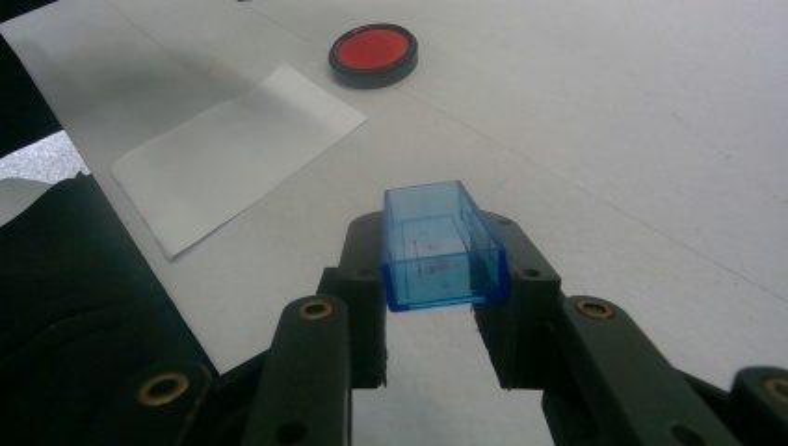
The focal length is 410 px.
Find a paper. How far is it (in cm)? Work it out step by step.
Pixel: (192, 177)
Opposite edges: (140, 212), (320, 89)
Size in the image = √((320 − 140)² + (212 − 89)²) = 218 px
True size ≈ 14.9 cm
Distance = focal length × true size ÷ size in the image = 410 × 14.9 ÷ 218 = 28.0 cm
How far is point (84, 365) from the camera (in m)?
0.197
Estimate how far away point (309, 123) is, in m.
0.284
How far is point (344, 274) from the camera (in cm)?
7.9
